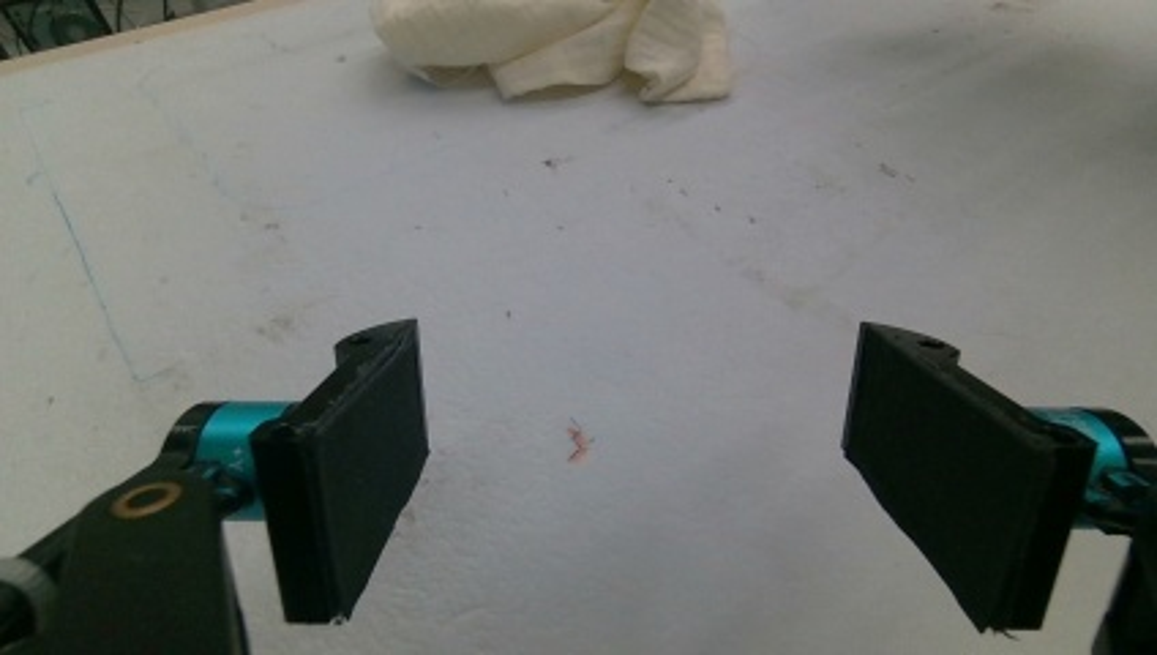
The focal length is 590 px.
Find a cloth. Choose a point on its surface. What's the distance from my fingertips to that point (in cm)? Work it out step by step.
Where the fingertips would meet: pixel (632, 361), depth ≈ 11.2 cm
Cloth: pixel (544, 42), depth ≈ 28.8 cm
Ahead = object depth - fingertip depth = 28.8 - 11.2 = 17.6 cm
Right of the fingertips ≈ -2.6 cm
Down from the fingertips ≈ -14.5 cm
Straight-line distance = √(ahead² + right² + down²) = √(17.6² + (-2.6)² + (-14.5)²) = 23.0 cm
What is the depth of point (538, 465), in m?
0.159
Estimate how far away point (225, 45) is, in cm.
33.8
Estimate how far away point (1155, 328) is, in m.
0.198
